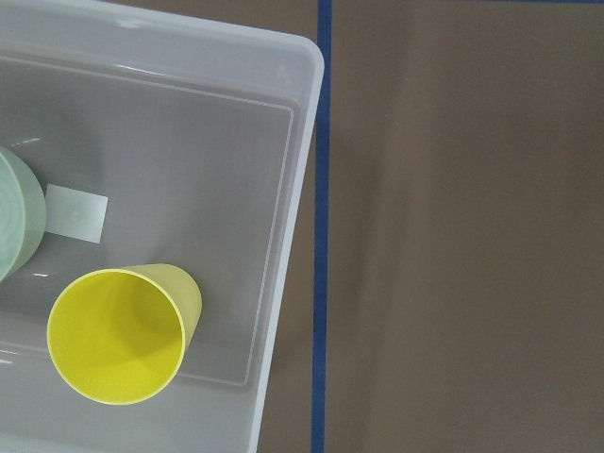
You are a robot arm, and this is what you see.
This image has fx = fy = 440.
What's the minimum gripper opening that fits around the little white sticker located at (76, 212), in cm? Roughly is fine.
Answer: About 4 centimetres.
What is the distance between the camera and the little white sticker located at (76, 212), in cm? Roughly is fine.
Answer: It's about 32 centimetres away.
